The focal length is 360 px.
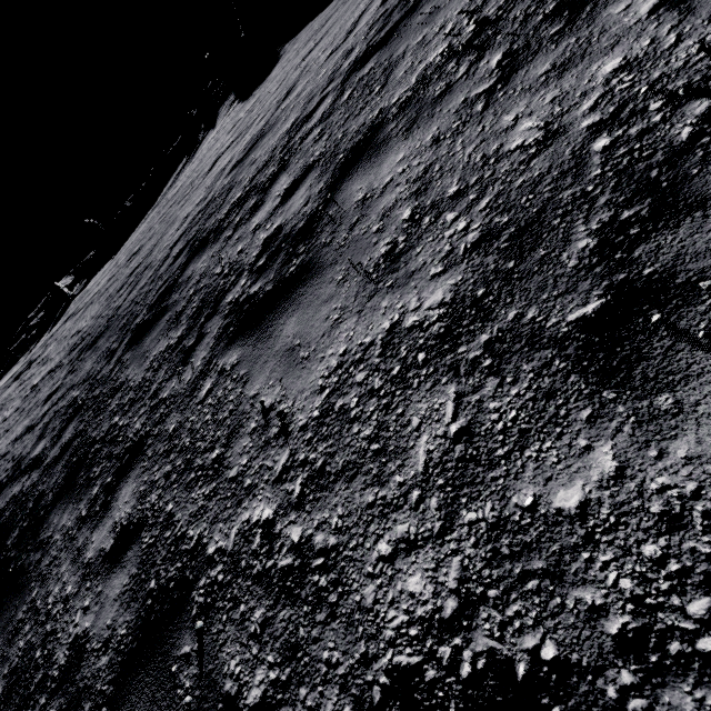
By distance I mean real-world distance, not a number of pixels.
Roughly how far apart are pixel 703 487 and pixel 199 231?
784 centimetres

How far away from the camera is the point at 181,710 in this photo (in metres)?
1.83

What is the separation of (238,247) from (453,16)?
343cm

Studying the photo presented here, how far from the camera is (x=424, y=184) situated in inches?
96.0

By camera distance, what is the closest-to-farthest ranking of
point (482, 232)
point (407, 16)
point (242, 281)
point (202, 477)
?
point (482, 232), point (202, 477), point (242, 281), point (407, 16)

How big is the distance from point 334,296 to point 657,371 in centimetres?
190

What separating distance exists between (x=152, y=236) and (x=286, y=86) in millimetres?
7106

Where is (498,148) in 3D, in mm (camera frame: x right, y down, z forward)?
(838, -1216, 2086)

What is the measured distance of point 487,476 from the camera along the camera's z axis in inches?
50.9

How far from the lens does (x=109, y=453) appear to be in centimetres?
455

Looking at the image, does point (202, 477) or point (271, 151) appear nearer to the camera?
point (202, 477)

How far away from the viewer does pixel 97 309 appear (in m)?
12.8

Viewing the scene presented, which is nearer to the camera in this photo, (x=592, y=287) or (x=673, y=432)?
(x=673, y=432)

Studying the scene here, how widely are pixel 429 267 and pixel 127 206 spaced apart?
2274 inches

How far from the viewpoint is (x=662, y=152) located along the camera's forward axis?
139cm

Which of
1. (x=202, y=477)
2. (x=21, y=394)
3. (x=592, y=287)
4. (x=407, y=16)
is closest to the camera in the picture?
(x=592, y=287)

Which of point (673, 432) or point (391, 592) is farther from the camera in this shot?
point (391, 592)

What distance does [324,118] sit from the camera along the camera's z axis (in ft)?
15.9

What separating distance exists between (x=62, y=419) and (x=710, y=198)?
9.68 metres

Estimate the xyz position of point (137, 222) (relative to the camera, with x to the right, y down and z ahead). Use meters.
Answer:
(-28.69, -17.45, 46.72)

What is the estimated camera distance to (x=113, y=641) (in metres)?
2.55

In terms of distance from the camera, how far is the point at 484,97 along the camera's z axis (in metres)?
2.43

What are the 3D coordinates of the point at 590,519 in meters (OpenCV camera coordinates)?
(0.69, 0.48, 1.04)
